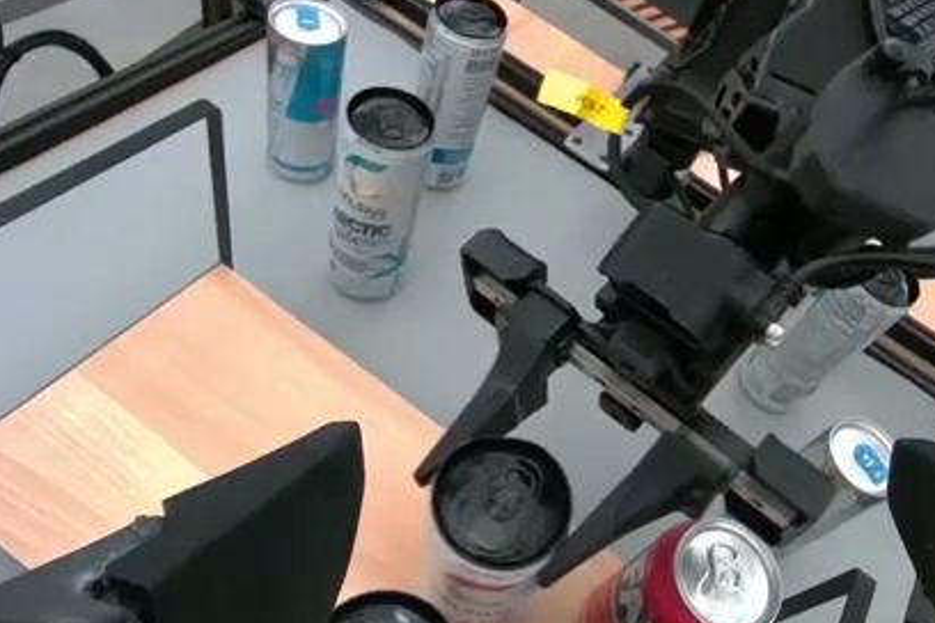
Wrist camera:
> With the origin at the red can at <693, 592> and x increasing to the right in the image, is the silver-grey can at <388, 117>'s x coordinate negative or positive?
Negative
> Which side of the red can at <693, 592> needs a block so the silver-grey can at <388, 117> can't slide sideways into it, right or left, from the camera's view?
Left
